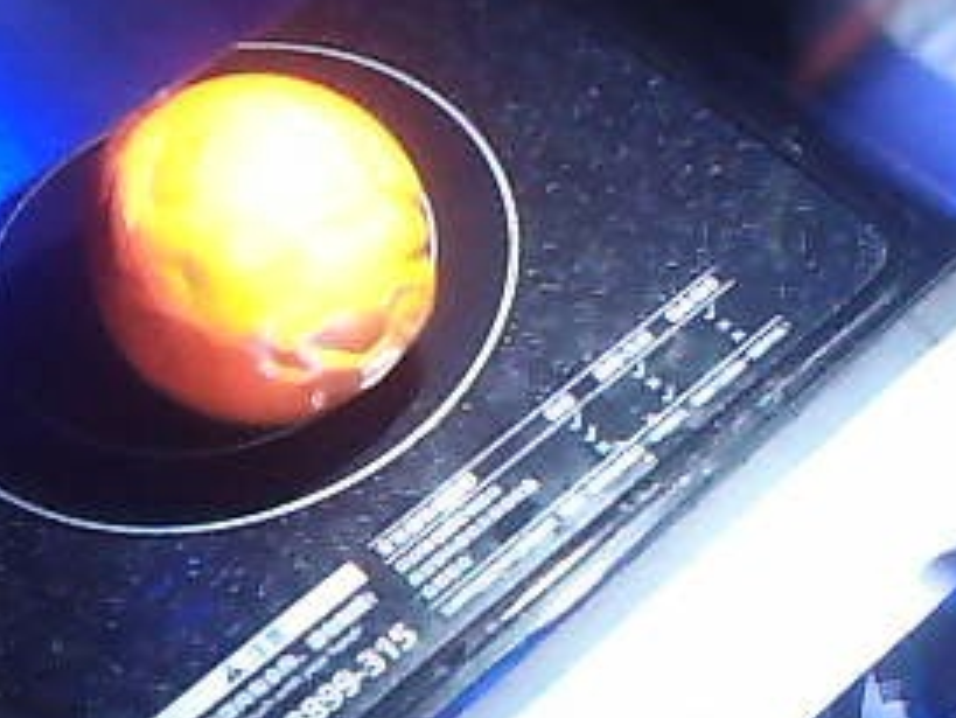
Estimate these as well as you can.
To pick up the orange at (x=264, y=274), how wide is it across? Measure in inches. 2.8 in
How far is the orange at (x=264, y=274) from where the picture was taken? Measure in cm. 32.8 cm
